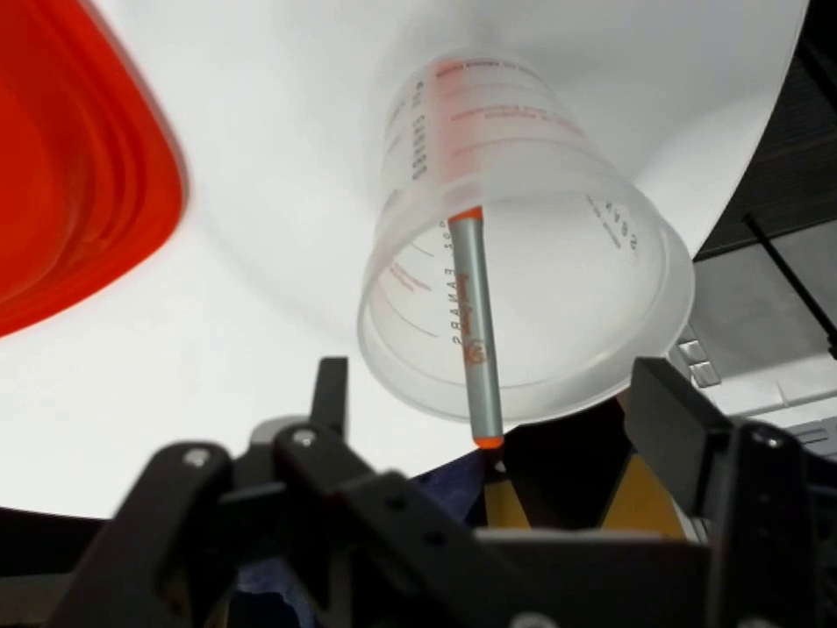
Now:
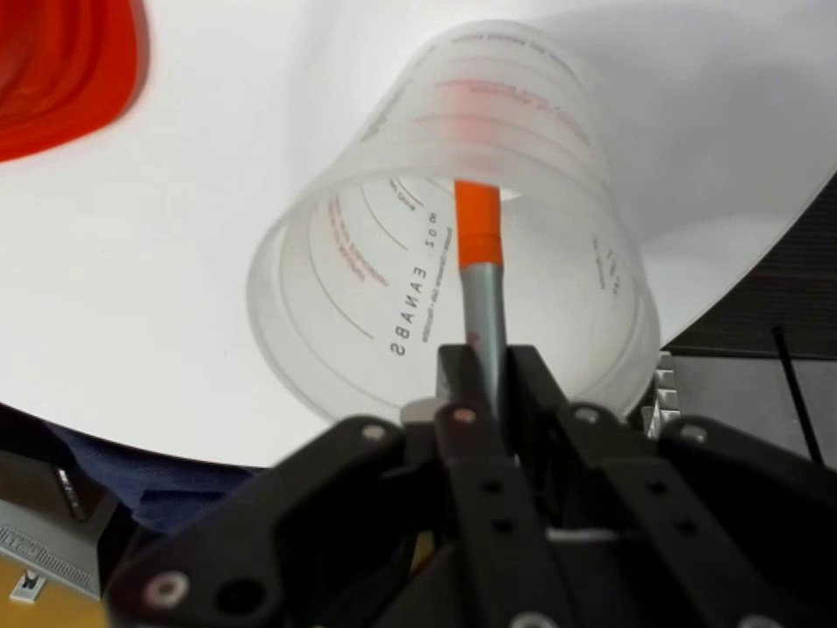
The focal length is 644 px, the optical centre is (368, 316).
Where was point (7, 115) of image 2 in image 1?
[74, 263]
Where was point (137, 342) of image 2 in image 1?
[221, 420]
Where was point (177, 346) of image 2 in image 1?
[259, 411]
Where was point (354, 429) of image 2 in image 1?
on the gripper
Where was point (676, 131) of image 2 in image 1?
[643, 98]
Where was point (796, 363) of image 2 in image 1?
[775, 241]
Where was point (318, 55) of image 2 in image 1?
[333, 131]
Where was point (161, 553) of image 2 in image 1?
on the gripper
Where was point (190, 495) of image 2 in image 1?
hidden
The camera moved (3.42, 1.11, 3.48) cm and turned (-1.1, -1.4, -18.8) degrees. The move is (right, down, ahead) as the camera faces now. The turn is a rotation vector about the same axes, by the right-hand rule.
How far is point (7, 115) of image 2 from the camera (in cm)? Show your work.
In image 1: (74, 263)
Lens distortion: small
Without the rotation = (74, 263) rotated by (1.1, 1.4, 18.8) degrees = (126, 163)
Shift in x = 126 - 7 = 119 px
Pixels from centre = 126 - 368 = -242 px
Depth = (focal length · move right - pixels from centre · move ahead) / shift = (644 · 3.42 - (-242) · 3.48) / 119 = (2202.48 - (-842.16)) / 119 = 3044.64 / 119 = 25.6 cm
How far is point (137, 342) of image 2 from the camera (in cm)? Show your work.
In image 1: (221, 420)
Lens distortion: small
Without the rotation = (221, 420) rotated by (1.1, 1.4, 18.8) degrees = (214, 357)
Shift in x = 214 - 137 = 77 px
Pixels from centre = 214 - 368 = -154 px
Depth = (focal length · move right - pixels from centre · move ahead) / shift = (644 · 3.42 - (-154) · 3.48) / 77 = (2202.48 - (-535.92)) / 77 = 2738.4 / 77 = 35.6 cm
